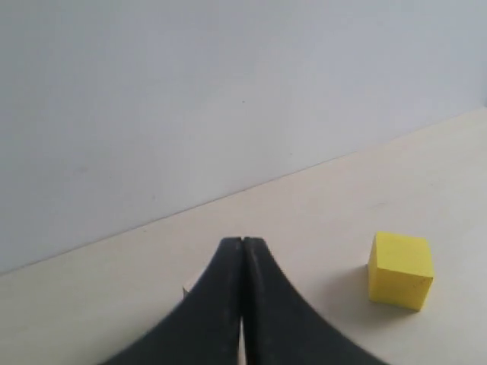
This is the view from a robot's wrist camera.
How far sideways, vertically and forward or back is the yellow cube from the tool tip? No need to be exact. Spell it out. right by eighteen centimetres, down by nineteen centimetres, forward by twenty-five centimetres
